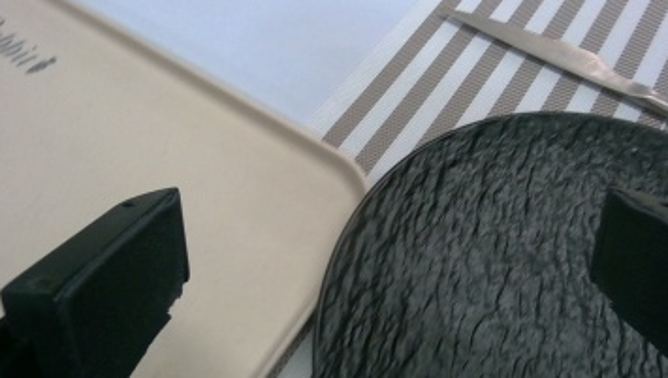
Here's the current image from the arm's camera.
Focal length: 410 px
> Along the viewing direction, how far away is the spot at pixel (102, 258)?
About 6.4 cm.
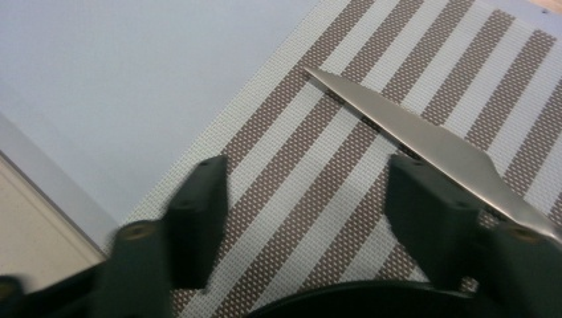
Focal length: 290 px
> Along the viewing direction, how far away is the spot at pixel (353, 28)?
About 16.0 cm.
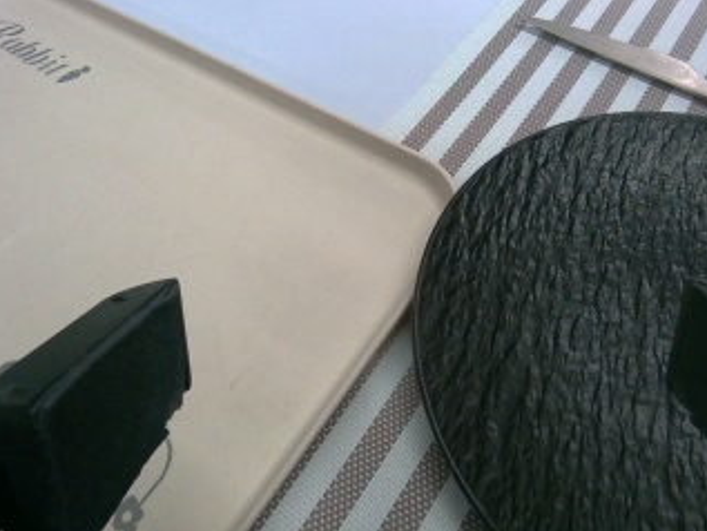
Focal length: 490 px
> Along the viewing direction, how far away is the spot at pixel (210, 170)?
About 25.1 cm.
